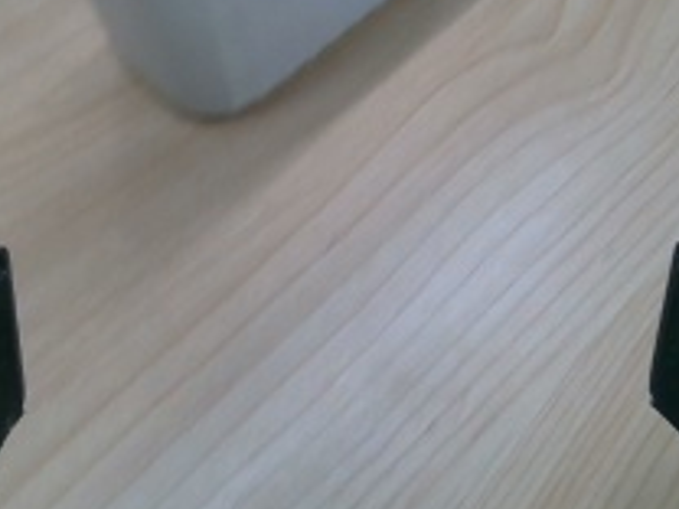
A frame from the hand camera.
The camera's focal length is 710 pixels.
**Is the distance from the camera to the spot at (403, 445) greater than the distance to the spot at (89, 86)? Reply YES or NO.**
NO

**what is distance of the spot at (217, 21) to the camera**
19.0 centimetres

**Is the spot at (484, 96) less than 30 centimetres away from where the picture was taken? Reply YES or NO.**
YES

**How far does the camera sit from the spot at (119, 292)?**
20.5 centimetres

**For this image, determine the depth of the spot at (324, 331).**
19.8 centimetres

**How far apart are the spot at (403, 445) and the spot at (217, 21) in real space, point to point?**
12.3 centimetres

**Q: distance between the spot at (168, 174) and the spot at (89, 86)?**
5.0 centimetres

**camera to the spot at (168, 174) distance pls**
22.3 centimetres

